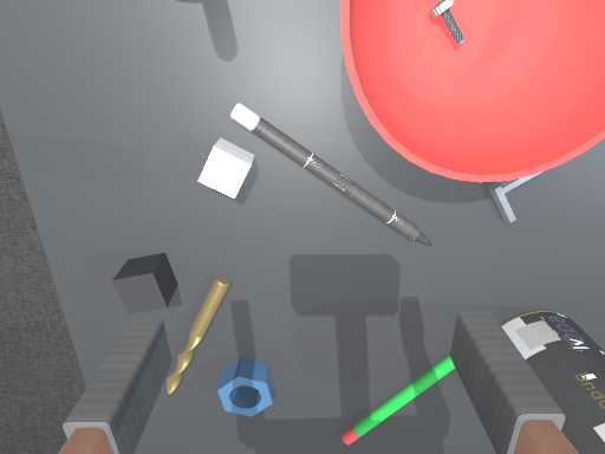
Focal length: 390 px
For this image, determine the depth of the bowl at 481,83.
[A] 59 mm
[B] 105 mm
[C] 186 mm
C

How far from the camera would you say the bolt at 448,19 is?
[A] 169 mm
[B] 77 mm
A

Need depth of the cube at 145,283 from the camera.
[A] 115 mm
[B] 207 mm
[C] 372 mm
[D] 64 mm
B

